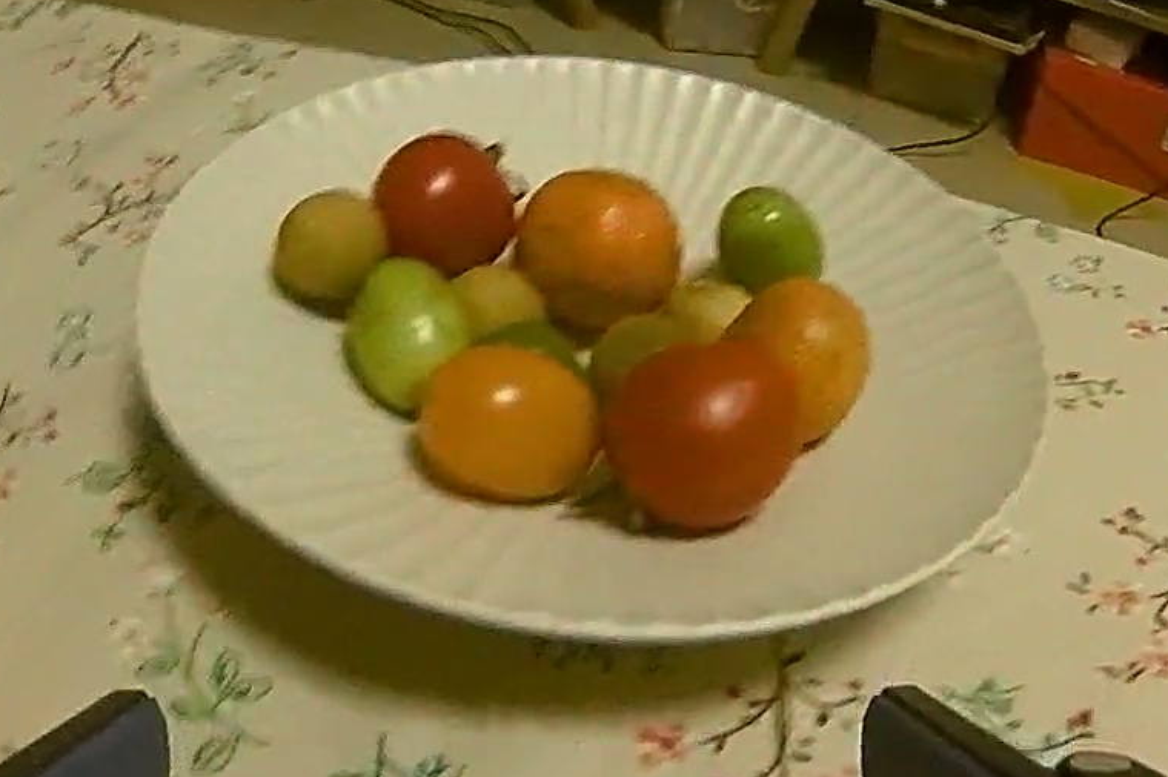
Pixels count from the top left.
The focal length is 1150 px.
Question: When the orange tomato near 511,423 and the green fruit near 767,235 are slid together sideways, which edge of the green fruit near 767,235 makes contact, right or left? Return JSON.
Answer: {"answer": "left"}

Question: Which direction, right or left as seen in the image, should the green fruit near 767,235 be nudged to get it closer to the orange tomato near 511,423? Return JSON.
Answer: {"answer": "left"}

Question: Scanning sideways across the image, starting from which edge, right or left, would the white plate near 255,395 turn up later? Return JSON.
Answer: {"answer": "right"}

